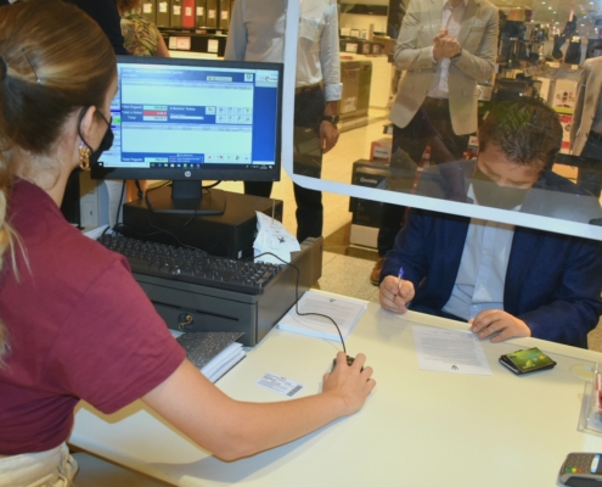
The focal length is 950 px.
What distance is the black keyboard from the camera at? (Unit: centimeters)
212
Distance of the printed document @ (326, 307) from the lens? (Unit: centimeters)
227
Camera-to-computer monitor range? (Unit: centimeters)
228
